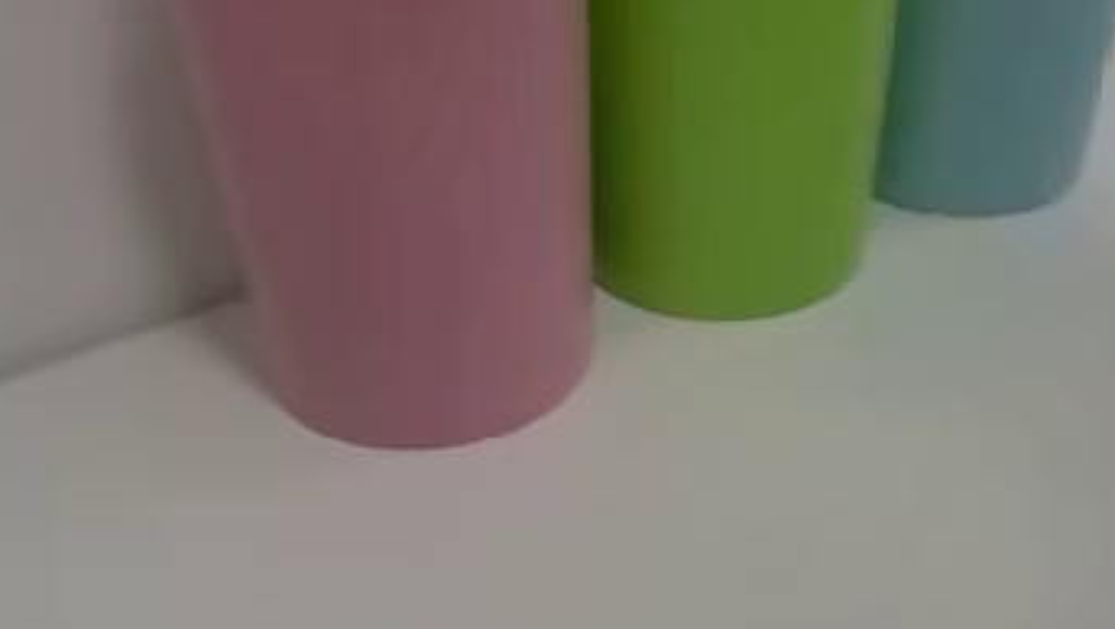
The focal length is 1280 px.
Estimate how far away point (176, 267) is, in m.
0.606
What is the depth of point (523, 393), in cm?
54.3
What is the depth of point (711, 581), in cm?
47.7
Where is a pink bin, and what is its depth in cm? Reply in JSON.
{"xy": [380, 111], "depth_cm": 44.0}
